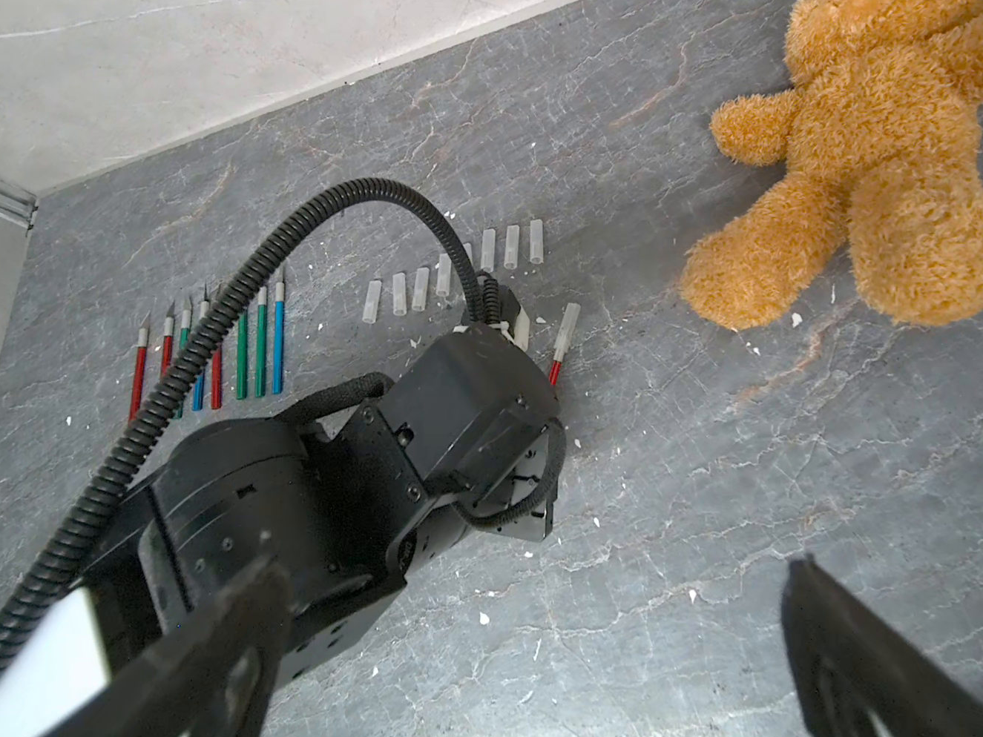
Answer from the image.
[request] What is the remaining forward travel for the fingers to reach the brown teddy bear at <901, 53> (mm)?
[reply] Approx. 317 mm.
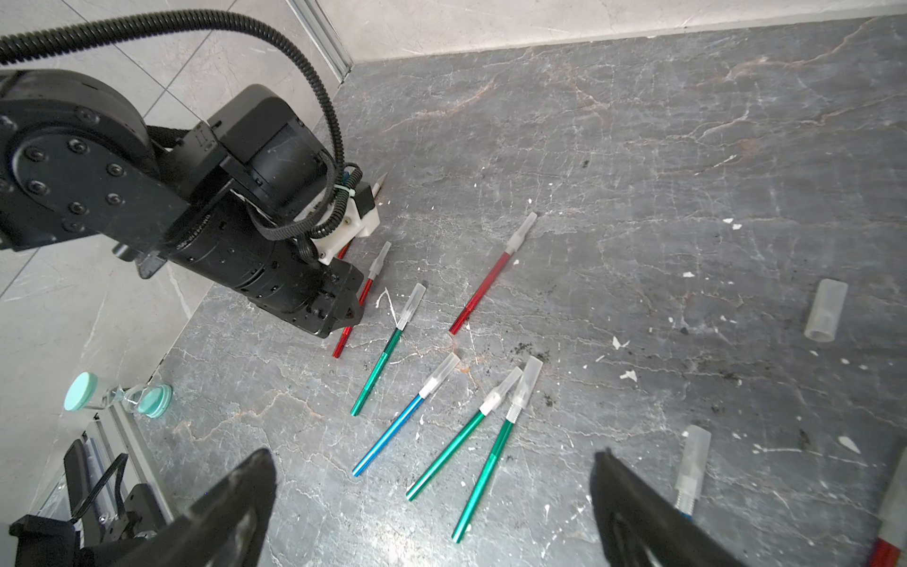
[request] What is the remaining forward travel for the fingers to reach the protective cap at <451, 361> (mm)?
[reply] Approx. 174 mm.
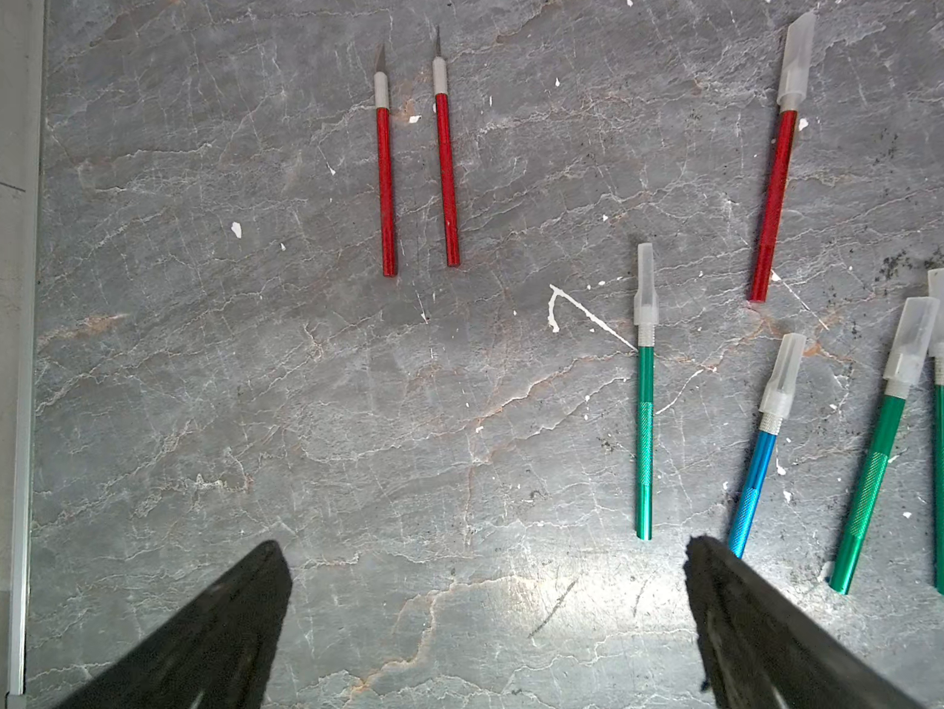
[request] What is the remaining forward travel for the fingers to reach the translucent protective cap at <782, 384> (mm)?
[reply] Approx. 110 mm.
